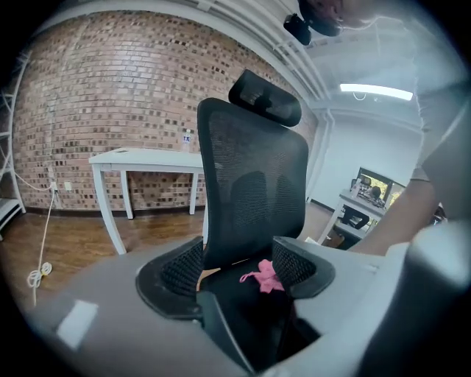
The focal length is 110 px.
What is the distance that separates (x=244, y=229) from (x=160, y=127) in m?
1.130

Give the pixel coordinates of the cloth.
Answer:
(266,276)

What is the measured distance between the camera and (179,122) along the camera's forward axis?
92.5cm

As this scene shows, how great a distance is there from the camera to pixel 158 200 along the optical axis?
3.462 feet

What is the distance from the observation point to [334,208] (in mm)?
2174

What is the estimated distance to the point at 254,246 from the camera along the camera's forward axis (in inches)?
13.80

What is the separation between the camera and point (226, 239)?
289 mm

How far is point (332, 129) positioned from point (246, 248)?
330.2 cm

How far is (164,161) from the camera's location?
569 mm

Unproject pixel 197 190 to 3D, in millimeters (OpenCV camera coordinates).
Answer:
(-466, 79, 1275)

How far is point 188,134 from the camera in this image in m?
0.882

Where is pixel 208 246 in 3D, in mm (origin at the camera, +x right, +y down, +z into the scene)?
(-72, 161, 258)

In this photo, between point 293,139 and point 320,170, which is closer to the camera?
point 293,139

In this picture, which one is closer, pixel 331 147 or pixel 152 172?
pixel 152 172

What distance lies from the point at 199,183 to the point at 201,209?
0.362m

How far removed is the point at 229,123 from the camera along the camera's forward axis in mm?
303

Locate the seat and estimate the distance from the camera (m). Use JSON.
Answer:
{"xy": [232, 284], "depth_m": 0.275}

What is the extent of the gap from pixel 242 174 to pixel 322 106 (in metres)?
2.911

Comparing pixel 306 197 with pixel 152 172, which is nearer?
pixel 152 172
